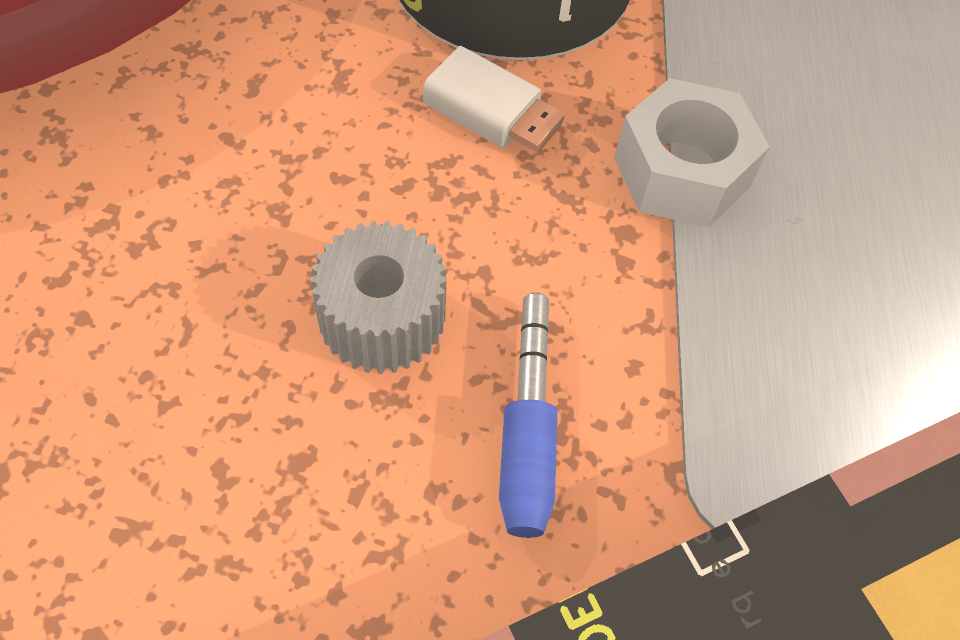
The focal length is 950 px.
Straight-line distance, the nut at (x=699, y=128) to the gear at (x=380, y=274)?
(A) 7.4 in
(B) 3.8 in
(B)
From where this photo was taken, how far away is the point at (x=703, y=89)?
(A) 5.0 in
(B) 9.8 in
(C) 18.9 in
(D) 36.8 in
(B)
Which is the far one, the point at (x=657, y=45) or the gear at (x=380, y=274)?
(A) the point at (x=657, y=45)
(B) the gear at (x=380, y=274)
(A)
